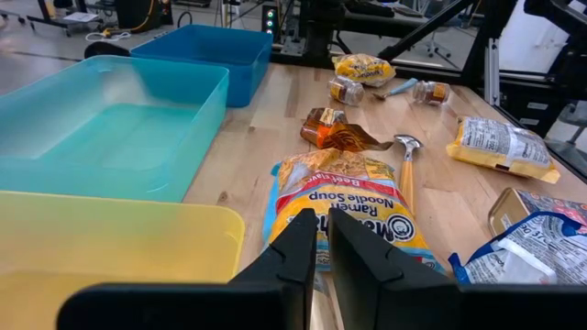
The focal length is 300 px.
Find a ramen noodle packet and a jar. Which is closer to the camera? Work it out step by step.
Ramen noodle packet: pixel (493, 145), depth ≈ 37.3 cm
Jar: pixel (431, 91), depth ≈ 55.1 cm
Comparison: 37.3 < 55.1
Closer to the camera: ramen noodle packet
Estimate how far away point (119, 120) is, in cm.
39.2
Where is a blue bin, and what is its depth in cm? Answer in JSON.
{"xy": [233, 49], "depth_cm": 65.1}
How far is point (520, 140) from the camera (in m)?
0.375
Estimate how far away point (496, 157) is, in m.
0.372
